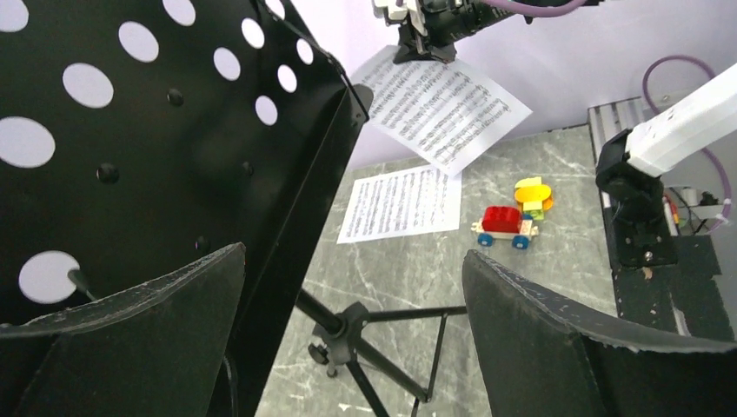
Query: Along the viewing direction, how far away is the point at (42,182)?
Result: about 0.169 metres
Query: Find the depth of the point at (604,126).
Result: about 0.752 metres
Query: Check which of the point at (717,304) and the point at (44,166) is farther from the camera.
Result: the point at (717,304)
